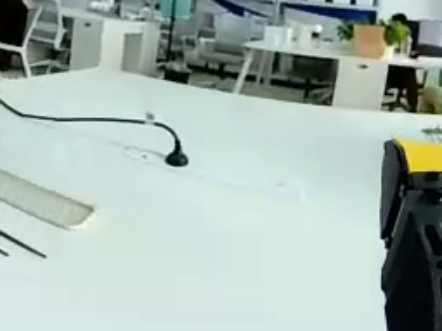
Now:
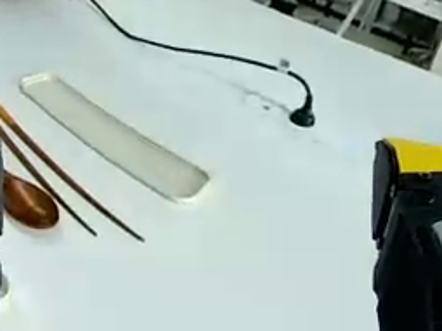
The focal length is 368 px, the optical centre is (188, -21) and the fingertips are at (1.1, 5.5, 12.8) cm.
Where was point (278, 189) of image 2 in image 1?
[158, 214]
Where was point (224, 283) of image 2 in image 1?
[118, 283]
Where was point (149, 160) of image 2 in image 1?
[44, 201]
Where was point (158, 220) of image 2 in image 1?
[57, 244]
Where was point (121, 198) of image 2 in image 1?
[22, 229]
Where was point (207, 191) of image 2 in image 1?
[95, 220]
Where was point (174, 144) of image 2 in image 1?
[63, 190]
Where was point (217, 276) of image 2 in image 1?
[111, 278]
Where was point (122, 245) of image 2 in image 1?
[28, 262]
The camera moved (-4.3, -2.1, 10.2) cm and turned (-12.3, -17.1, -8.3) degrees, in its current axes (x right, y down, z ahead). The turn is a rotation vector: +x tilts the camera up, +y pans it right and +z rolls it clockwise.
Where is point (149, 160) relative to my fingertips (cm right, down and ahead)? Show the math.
Match in image 1: (44, 201)
Lens distortion: too large to triangulate
Depth: about 32.9 cm
Right of the camera: about -3.8 cm
Down from the camera: about 17.8 cm
Offset = (right, down, depth) - fingertips = (-3.8, 17.8, 32.9) - (1.1, 5.5, 12.8) = (-4.9, 12.3, 20.1) cm
Between the fingers? no
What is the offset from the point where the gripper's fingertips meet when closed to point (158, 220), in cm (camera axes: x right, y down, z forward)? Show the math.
Match in image 1: (57, 244)
Lens distortion: too large to triangulate
Depth: about 25.4 cm
Right of the camera: about -2.5 cm
Down from the camera: about 19.9 cm
Offset = (right, down, depth) - fingertips = (-2.5, 19.9, 25.4) - (1.1, 5.5, 12.8) = (-3.6, 14.4, 12.6) cm
Between the fingers? no
